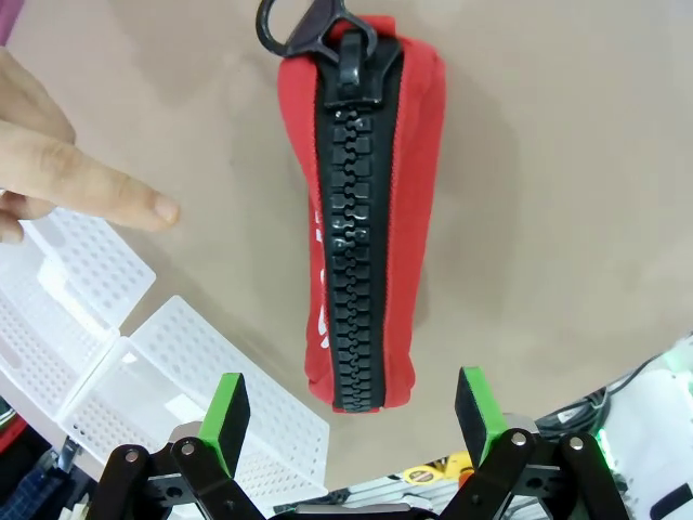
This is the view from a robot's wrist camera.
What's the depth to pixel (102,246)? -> around 26.8 cm
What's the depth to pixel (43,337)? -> around 39.9 cm
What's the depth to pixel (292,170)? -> around 24.2 cm
